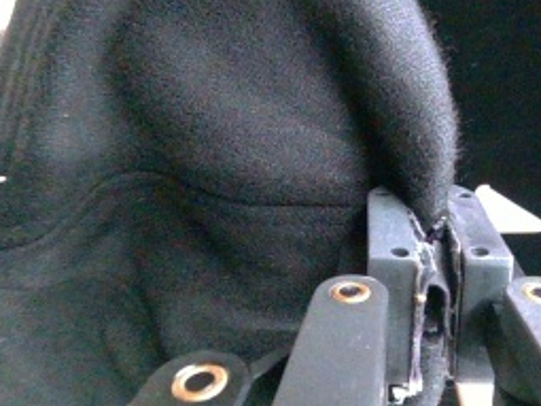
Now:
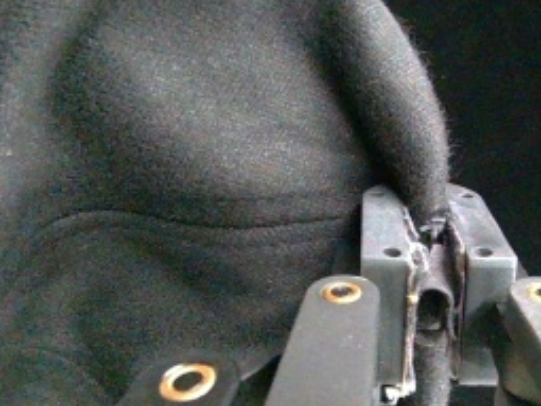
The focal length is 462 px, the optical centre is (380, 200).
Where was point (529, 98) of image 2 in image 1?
out of view
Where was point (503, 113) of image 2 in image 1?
[526, 98]
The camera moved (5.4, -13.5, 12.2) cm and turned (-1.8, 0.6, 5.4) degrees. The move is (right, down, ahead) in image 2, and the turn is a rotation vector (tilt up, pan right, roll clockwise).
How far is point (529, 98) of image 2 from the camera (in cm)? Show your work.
Same point in image 1: out of view, so can't triangulate
Depth by eye ≈ 102.1 cm
